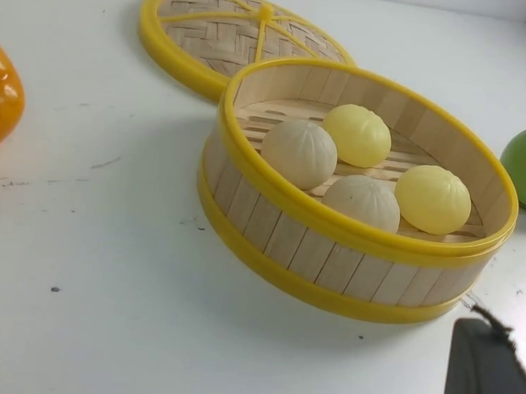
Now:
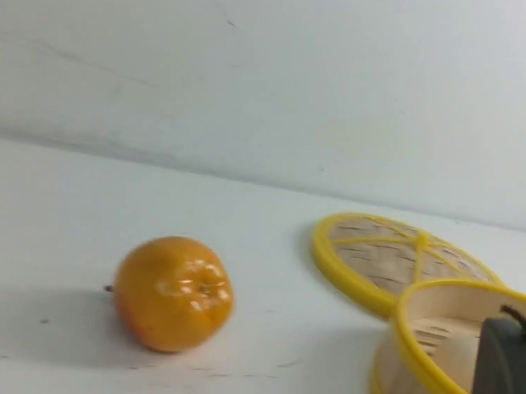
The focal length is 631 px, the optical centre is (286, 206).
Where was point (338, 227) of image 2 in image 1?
[171, 2]
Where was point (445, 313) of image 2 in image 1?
[284, 95]
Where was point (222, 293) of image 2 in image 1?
[7, 89]
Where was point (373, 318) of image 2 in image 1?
[207, 105]
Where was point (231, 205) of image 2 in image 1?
out of view
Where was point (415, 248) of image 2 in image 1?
[258, 24]
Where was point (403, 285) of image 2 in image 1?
[240, 67]
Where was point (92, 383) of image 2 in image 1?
out of view
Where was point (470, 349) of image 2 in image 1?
[301, 134]
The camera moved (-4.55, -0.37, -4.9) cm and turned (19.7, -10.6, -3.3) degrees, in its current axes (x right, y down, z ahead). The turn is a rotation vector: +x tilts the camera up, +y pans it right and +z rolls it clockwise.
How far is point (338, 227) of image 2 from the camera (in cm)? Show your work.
Match in image 1: (171, 2)
Lens distortion: small
With the camera's turn undone = (171, 2) rotated by (-19.7, 10.6, 3.3) degrees = (298, 225)
Parallax in x = 298 − 338 = -40 px
Pixels from centre = 298 − 286 = 12 px
Depth = (focal length × move right − pixels from centre × move ahead) / parallax = (631 × (-4.55) − 12 × (-4.9)) / (-40) = (-2871.05 − (-58.8)) / (-40) = -2812.25 / (-40) = 70.3 cm
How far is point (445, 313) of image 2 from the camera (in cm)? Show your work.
Match in image 1: (284, 95)
Lens distortion: small
With the camera's turn undone = (284, 95) rotated by (-19.7, 10.6, 3.3) degrees = (403, 318)
Parallax in x = 403 − 445 = -42 px
Pixels from centre = 403 − 286 = 117 px
Depth = (focal length × move right − pixels from centre × move ahead) / parallax = (631 × (-4.55) − 117 × (-4.9)) / (-42) = (-2871.05 − (-573.3)) / (-42) = -2297.75 / (-42) = 54.7 cm
